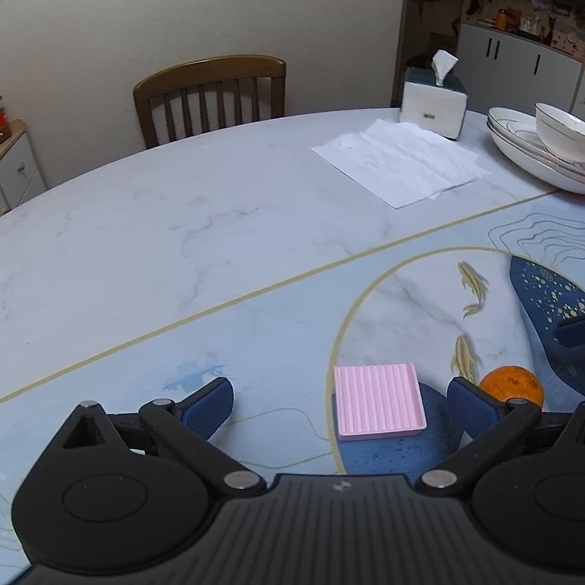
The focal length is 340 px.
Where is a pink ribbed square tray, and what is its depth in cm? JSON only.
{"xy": [377, 401], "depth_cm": 16.2}
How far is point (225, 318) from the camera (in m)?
0.198
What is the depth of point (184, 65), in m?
0.705
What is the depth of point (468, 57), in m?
1.859
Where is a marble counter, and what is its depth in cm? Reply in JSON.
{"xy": [174, 234], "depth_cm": 24.8}
